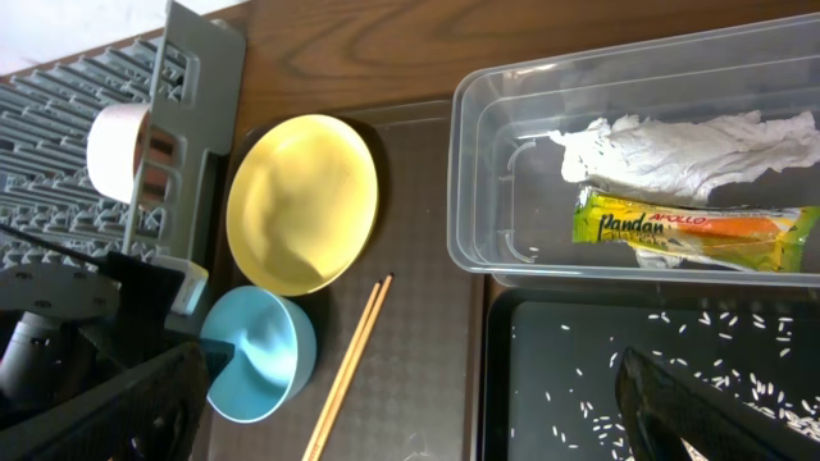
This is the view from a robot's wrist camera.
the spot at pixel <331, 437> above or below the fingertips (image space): Below
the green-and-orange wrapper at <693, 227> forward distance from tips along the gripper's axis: 17.9cm
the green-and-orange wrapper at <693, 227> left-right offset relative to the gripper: Right 19.0cm
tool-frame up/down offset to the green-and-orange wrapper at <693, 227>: Down 4.2cm
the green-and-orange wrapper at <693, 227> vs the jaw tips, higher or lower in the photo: Higher
